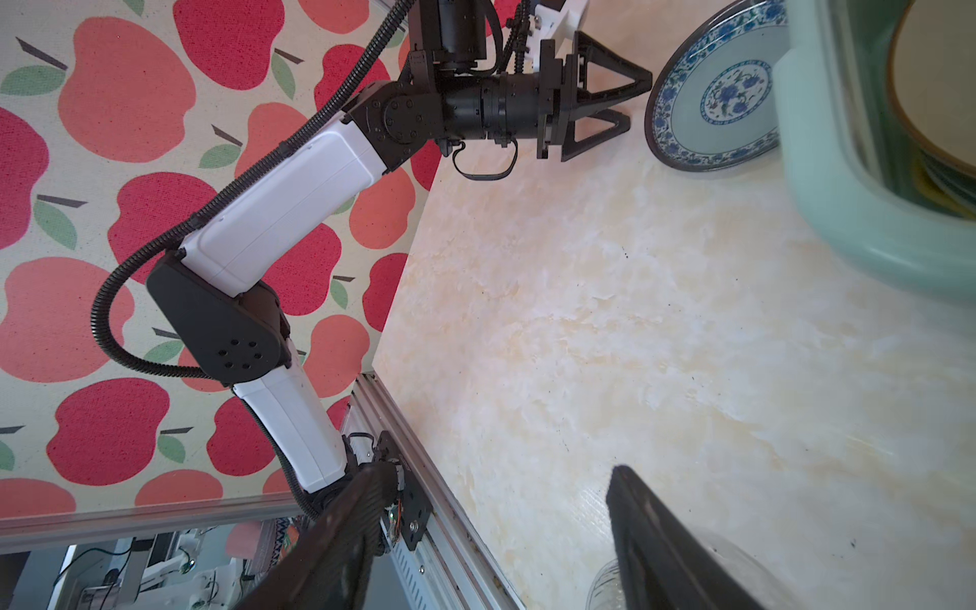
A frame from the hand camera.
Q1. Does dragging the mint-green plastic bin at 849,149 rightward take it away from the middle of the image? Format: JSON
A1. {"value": "yes"}

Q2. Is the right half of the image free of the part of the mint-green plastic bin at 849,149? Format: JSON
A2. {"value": "no"}

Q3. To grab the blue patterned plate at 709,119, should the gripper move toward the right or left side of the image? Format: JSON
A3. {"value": "right"}

